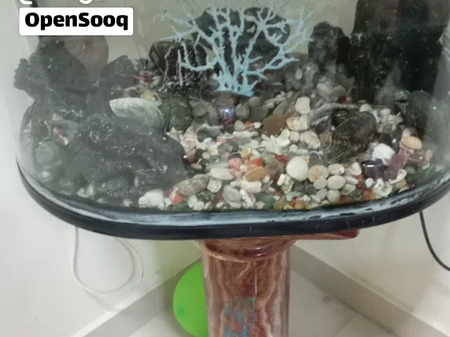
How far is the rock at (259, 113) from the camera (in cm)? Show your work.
Edge pixels: (250, 112), (269, 112)
Physical size ≈ 2.8 cm
Size in pixels = 269 - 250 = 19 px
Focal length ≈ 520 px
Depth = focal length · physical size / size in pixels = 520 · 2.8 / 19 = 76.6 cm
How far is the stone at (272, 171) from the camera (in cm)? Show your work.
Edge pixels: (265, 170), (283, 170)
Physical size ≈ 2.4 cm
Size in pixels = 283 - 265 = 18 px
Depth = focal length · physical size / size in pixels = 520 · 2.4 / 18 = 69.3 cm
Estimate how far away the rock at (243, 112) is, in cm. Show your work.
Edge pixels: (242, 103), (242, 120)
Physical size ≈ 2.6 cm
Size in pixels = 120 - 103 = 17 px
Depth = focal length · physical size / size in pixels = 520 · 2.6 / 17 = 79.5 cm
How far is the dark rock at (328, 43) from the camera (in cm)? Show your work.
Edge pixels: (323, 21), (323, 69)
Physical size ≈ 7.9 cm
Size in pixels = 69 - 21 = 48 px
Depth = focal length · physical size / size in pixels = 520 · 7.9 / 48 = 85.6 cm
